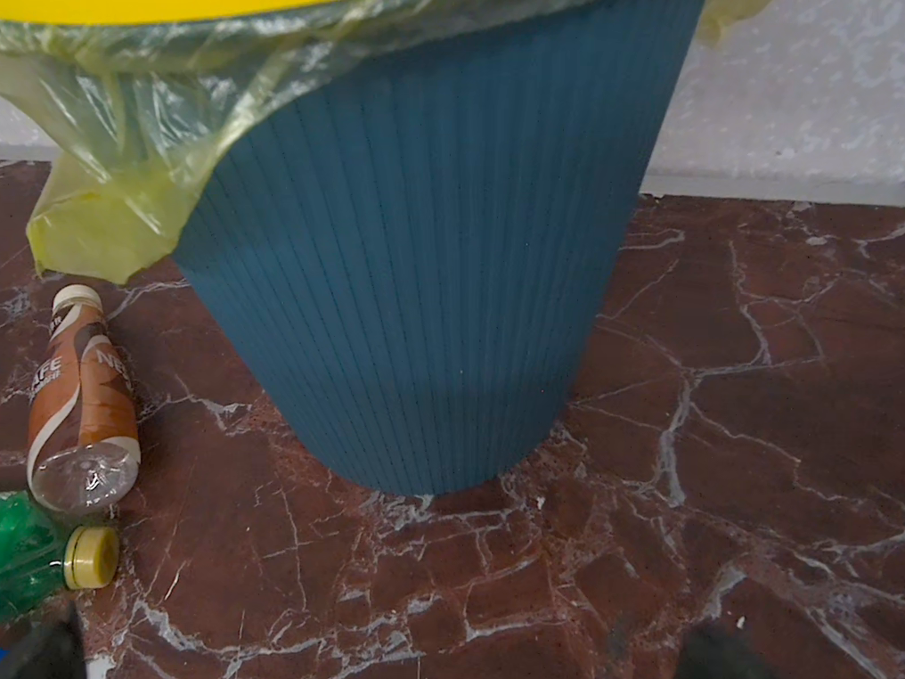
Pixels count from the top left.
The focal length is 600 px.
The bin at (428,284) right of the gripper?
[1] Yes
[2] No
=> [1] Yes
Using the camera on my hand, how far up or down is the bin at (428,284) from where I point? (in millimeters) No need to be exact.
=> 8 millimeters up
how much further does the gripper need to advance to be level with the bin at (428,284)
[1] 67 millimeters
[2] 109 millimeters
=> [2] 109 millimeters
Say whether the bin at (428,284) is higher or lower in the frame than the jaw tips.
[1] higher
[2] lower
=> [1] higher
